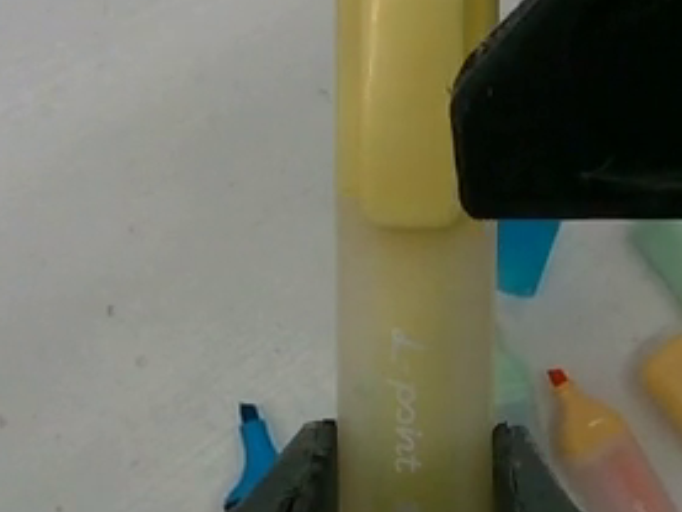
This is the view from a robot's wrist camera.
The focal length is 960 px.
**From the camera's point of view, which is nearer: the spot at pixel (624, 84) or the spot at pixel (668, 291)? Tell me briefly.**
Going with the spot at pixel (624, 84).

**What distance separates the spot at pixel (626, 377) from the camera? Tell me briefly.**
Around 310 millimeters.

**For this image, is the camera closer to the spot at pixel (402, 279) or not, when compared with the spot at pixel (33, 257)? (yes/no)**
yes

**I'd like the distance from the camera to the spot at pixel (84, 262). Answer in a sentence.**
The spot at pixel (84, 262) sits about 312 millimeters away.

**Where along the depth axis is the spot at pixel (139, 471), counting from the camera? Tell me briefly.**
Roughly 292 millimeters from the viewpoint.

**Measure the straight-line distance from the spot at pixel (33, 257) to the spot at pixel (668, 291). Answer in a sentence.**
They're about 207 millimeters apart.

